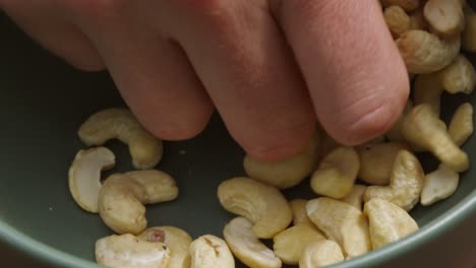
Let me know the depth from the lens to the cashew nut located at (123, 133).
15.2 inches.
